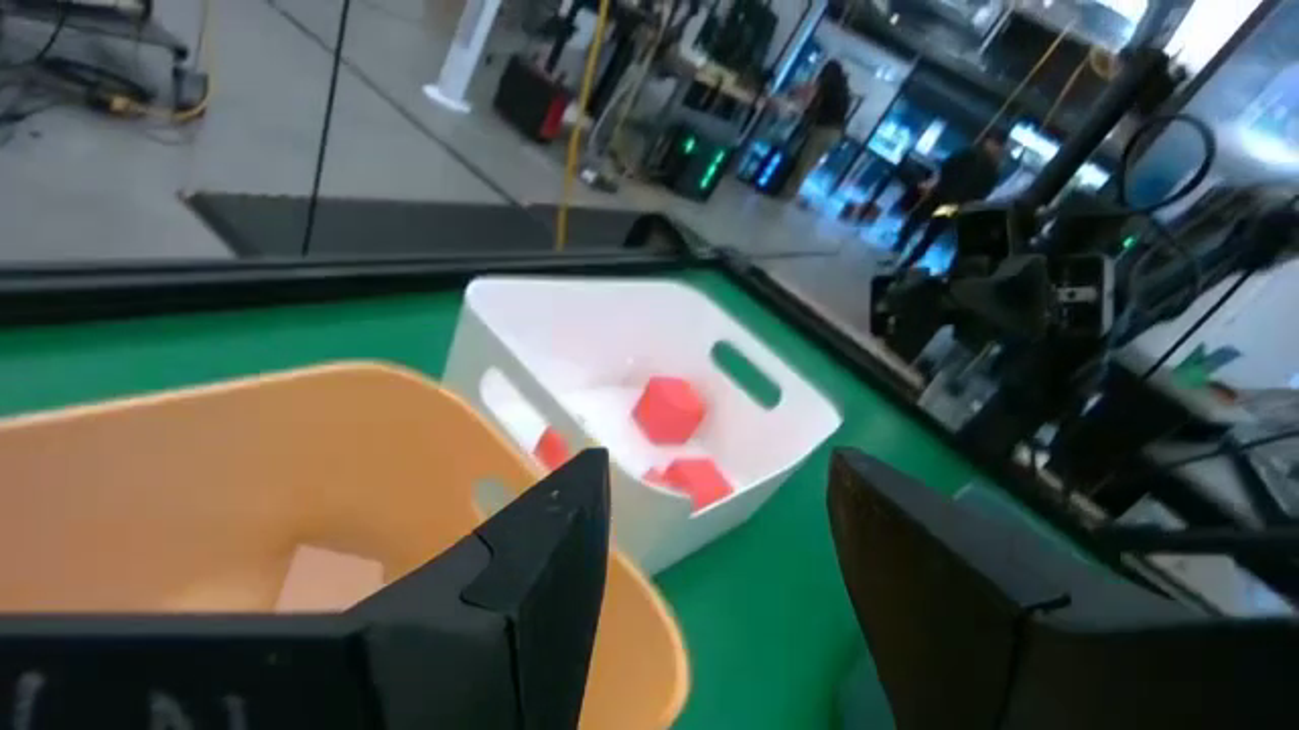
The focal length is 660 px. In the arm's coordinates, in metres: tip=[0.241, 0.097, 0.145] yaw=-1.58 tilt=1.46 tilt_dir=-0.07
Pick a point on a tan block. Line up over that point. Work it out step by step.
Tan block: at (333, 578)
Going straight down, the gripper lands: below the picture
Error right in the picture ≈ -0.061 m
Error up in the picture ≈ 0.080 m
Picture right, in the arm's axes = (cos(yaw), sin(yaw)) = (cos(-1.58), sin(-1.58)) = (-0.009, -1.000)
Picture up, in the arm's axes = (-sin(yaw), cos(yaw)) = (1.000, -0.009)
Move = error right × picture right + error up × picture up = -0.061 × (-0.009, -1.000) + 0.080 × (1.000, -0.009) = (0.081, 0.060) m
New position = tip + move = (0.241, 0.097) + (0.081, 0.060) = (0.322, 0.157) m
Length of the move = √(0.081² + 0.060²) = 0.101 m
Lined up to begin with (within 0.02 m)? 0.101 ≥ 0.02, so no
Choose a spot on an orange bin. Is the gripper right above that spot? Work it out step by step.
Orange bin: at (305, 477)
Going straight down, the gripper lands: below the picture
Error right in the picture ≈ -0.083 m
Error up in the picture ≈ 0.091 m
Picture right, in the arm's axes = (cos(yaw), sin(yaw)) = (cos(-1.58), sin(-1.58)) = (-0.009, -1.000)
Picture up, in the arm's axes = (-sin(yaw), cos(yaw)) = (1.000, -0.009)
Move = error right × picture right + error up × picture up = -0.083 × (-0.009, -1.000) + 0.091 × (1.000, -0.009) = (0.092, 0.082) m
New position = tip + move = (0.241, 0.097) + (0.092, 0.082) = (0.333, 0.179) m
Length of the move = √(0.092² + 0.082²) = 0.123 m
Lined up (within 0.02 m)? 0.123 ≥ 0.02, so no
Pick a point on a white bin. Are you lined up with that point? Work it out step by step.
White bin: at (782, 439)
Going straight down, the gripper lands: below the picture
Error right in the picture ≈ 0.129 m
Error up in the picture ≈ 0.245 m
Picture right, in the arm's axes = (cos(yaw), sin(yaw)) = (cos(-1.58), sin(-1.58)) = (-0.009, -1.000)
Picture up, in the arm's axes = (-sin(yaw), cos(yaw)) = (1.000, -0.009)
Move = error right × picture right + error up × picture up = 0.129 × (-0.009, -1.000) + 0.245 × (1.000, -0.009) = (0.244, -0.131) m
New position = tip + move = (0.241, 0.097) + (0.244, -0.131) = (0.485, -0.034) m
Length of the move = √(0.244² + (-0.131)²) = 0.277 m
Lined up (within 0.02 m)? 0.277 ≥ 0.02, so no
